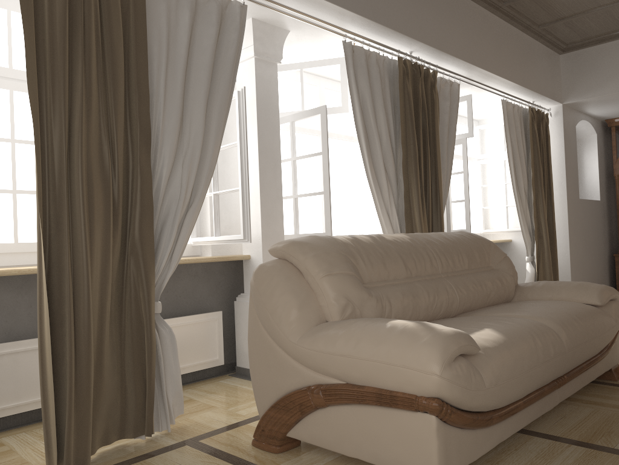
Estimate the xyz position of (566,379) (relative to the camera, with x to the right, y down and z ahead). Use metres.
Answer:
(1.18, 0.68, 2.47)

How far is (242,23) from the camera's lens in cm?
295

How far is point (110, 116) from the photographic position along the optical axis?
2.33m

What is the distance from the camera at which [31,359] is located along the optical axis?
8.78 ft

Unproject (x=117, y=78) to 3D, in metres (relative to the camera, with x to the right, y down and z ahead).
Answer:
(-0.84, -0.67, 2.34)

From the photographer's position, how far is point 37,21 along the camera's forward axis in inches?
84.6

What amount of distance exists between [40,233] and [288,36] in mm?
2301

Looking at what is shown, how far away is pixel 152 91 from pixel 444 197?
2687 millimetres

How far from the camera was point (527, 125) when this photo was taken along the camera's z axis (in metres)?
5.76

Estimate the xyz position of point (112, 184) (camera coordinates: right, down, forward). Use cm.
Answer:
(-86, -21, 234)

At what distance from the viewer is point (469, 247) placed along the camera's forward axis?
3.20 meters

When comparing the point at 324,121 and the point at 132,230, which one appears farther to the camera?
the point at 324,121

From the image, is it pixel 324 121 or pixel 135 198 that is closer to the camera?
pixel 135 198

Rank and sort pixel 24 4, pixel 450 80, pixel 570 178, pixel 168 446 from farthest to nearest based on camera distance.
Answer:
pixel 570 178 → pixel 450 80 → pixel 168 446 → pixel 24 4

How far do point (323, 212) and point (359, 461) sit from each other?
8.93 feet

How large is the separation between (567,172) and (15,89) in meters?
5.51

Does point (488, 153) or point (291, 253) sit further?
point (488, 153)

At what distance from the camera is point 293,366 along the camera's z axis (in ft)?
7.07

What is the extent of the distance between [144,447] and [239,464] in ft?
1.65

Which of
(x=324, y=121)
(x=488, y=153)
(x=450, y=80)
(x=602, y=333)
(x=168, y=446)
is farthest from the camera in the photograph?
(x=488, y=153)

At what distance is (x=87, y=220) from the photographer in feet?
7.25

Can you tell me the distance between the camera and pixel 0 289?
8.83 ft

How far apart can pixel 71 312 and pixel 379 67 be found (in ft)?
8.95
